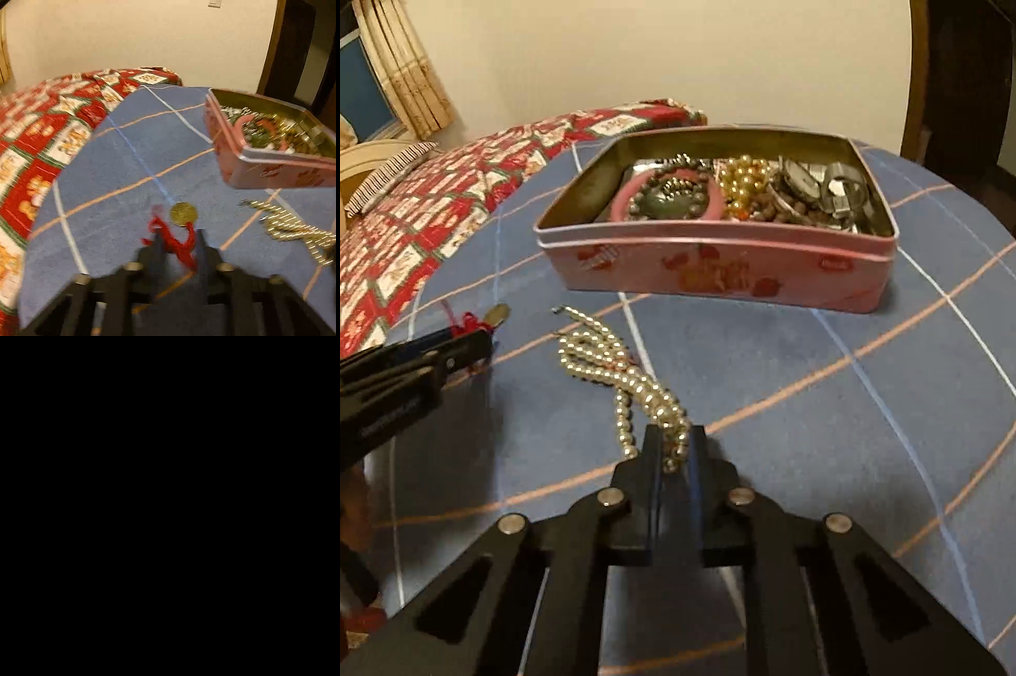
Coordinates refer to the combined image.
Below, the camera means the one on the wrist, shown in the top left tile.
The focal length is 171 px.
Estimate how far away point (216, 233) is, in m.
0.131
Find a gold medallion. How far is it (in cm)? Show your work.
Location: (183, 214)
Edge pixels: (169, 214), (197, 214)
Size in the image = 197 − 169 = 28 px
Real size ≈ 2.4 cm
Distance = focal length × real size / size in the image = 171 × 2.4 / 28 = 14.7 cm
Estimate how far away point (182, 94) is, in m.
0.274
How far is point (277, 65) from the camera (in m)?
1.790
